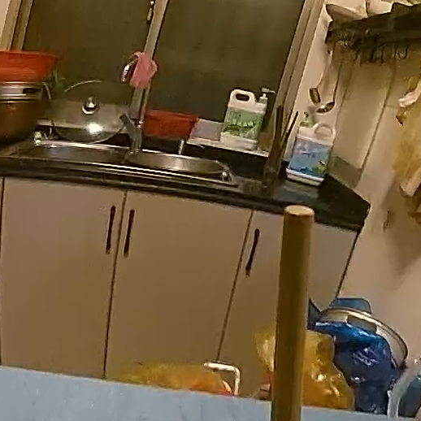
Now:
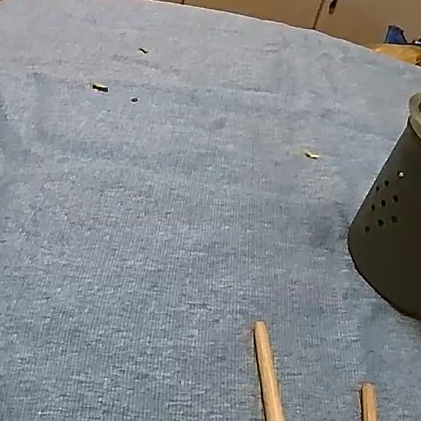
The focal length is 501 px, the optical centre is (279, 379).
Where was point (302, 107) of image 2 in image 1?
out of view
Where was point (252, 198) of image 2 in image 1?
out of view
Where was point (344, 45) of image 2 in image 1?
[235, 405]
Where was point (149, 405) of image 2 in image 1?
out of view
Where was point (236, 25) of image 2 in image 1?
[146, 407]
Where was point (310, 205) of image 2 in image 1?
out of view
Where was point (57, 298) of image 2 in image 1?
out of view
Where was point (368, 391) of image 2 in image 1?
out of view
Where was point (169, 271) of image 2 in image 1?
out of view
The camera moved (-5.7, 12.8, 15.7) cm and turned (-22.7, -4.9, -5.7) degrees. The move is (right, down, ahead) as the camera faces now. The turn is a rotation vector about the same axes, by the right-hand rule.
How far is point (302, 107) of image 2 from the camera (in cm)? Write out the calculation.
Match in image 1: out of view, so can't triangulate
Depth ≈ 30.5 cm
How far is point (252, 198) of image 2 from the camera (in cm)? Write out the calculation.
Match in image 1: out of view, so can't triangulate
Depth ≈ 23.0 cm
